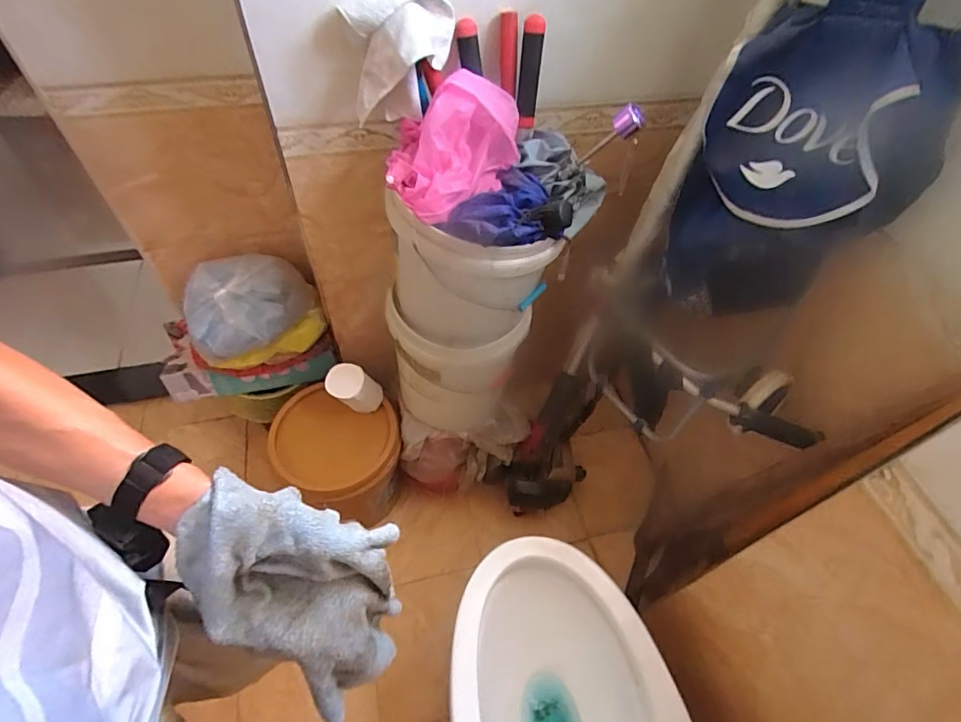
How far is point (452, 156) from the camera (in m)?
0.631
